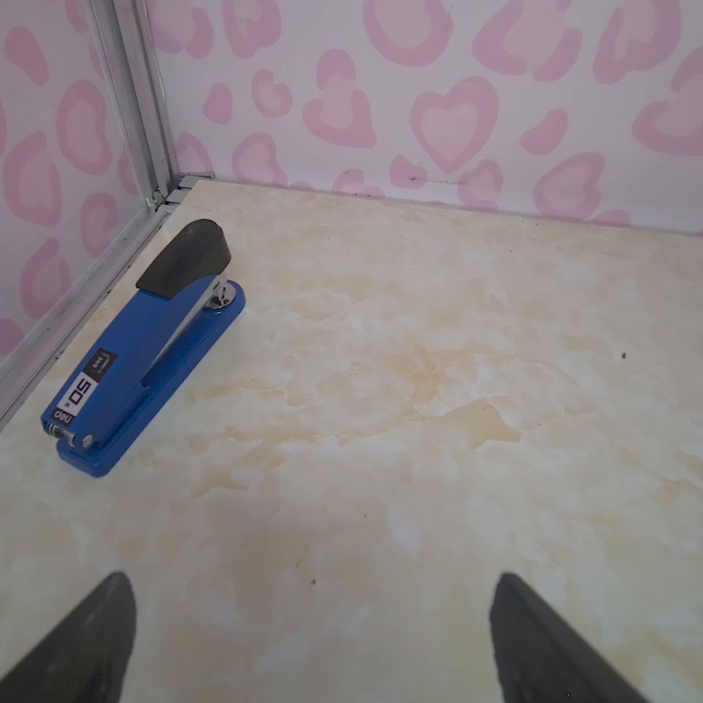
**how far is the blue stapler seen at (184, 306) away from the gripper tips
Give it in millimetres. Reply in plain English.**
From the fingertips, the distance to the blue stapler seen at (184, 306) comes to 195 mm.

